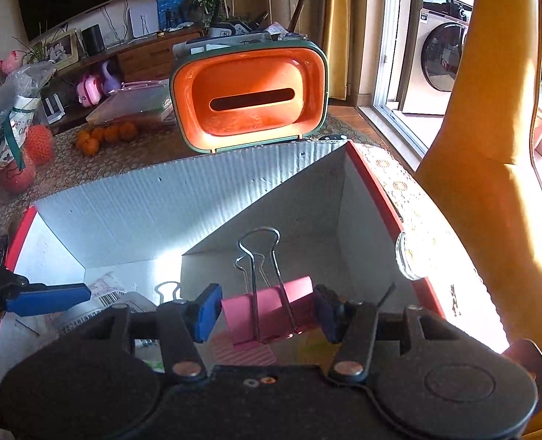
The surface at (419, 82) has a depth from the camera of 1298mm.
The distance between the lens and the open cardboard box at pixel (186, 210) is 220mm.
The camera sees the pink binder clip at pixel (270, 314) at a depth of 129mm.
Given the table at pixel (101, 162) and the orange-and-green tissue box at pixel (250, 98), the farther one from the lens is the table.
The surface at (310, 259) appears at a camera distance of 252mm.
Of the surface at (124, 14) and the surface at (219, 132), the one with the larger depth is the surface at (124, 14).
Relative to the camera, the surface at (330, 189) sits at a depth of 223mm.
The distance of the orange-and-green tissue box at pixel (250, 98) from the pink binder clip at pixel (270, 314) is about 262mm.
